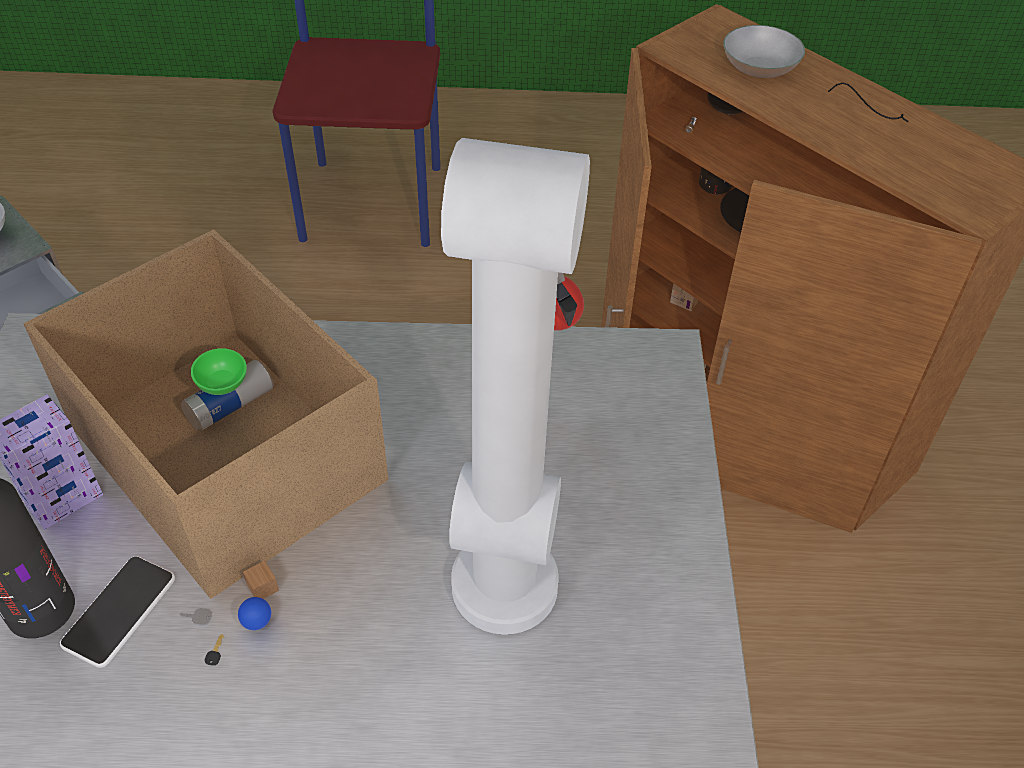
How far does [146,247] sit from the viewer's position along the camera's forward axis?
10.824ft

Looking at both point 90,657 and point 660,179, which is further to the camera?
point 660,179

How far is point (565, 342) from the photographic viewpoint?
1769mm

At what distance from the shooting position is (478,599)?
1.409 m

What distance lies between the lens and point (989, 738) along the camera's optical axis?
230.2cm

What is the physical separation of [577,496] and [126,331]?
0.708 m

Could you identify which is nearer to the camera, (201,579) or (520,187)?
(520,187)

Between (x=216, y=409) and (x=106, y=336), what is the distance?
0.619 ft

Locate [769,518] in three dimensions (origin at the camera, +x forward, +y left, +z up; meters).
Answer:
(2.670, -0.638, -0.333)

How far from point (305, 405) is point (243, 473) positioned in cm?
34.1

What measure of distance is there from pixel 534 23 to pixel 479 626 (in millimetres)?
2767

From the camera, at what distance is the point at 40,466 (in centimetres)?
143.8

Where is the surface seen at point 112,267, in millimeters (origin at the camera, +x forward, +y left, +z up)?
(3237, 1200, 350)

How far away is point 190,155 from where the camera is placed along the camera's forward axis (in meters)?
3.608

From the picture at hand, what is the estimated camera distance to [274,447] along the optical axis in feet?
4.421

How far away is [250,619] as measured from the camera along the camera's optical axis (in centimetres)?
138.4

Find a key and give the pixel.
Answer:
(199, 616)

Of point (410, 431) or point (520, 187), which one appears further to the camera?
point (410, 431)

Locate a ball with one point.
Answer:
[254,613]
